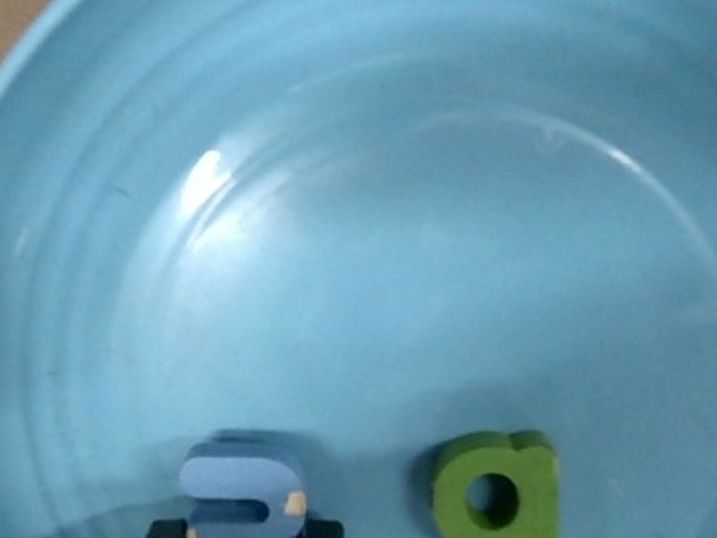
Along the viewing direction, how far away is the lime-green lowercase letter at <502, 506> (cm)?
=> 15.7 cm from the camera.
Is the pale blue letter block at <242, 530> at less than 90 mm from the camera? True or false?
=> false
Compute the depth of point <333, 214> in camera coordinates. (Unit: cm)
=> The depth is 15.3 cm.
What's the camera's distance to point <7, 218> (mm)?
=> Its depth is about 139 mm.
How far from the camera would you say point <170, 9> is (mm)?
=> Somewhere near 134 mm.
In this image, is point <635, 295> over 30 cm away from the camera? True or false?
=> false
